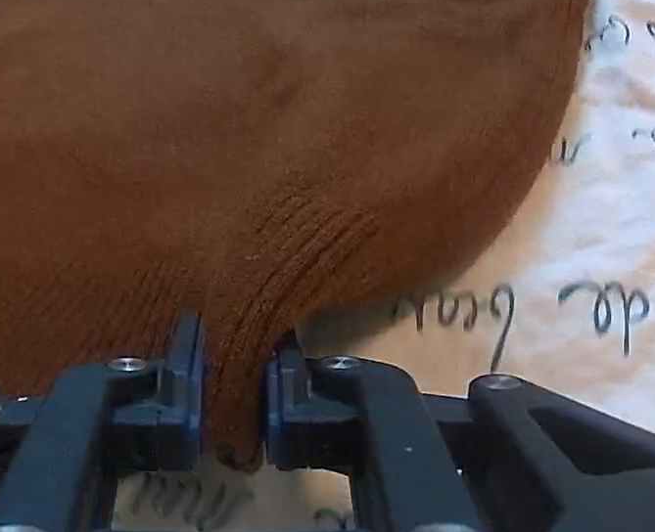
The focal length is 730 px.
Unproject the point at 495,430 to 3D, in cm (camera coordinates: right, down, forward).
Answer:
(2.0, 2.0, 8.4)

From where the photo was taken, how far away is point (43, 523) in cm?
6.2

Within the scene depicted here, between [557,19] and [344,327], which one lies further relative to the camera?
[557,19]

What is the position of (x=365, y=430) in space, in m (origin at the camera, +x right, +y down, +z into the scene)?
(0.005, 0.019, 0.085)

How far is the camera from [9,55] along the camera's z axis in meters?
0.32

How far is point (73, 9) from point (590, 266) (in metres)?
0.30

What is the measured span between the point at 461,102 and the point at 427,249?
6.8 cm

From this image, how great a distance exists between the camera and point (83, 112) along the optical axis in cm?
25.5

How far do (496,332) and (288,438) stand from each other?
10.5 centimetres

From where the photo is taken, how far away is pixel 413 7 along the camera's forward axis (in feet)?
0.98

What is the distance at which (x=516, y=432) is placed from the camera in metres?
0.08

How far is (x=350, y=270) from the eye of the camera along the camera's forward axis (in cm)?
16.4

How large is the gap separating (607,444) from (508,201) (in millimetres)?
136

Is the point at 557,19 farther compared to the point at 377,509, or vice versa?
the point at 557,19

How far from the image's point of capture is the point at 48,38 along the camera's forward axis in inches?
12.56

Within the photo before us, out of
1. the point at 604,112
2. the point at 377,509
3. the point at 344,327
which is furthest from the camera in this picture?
the point at 604,112

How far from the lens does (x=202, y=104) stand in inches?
9.39
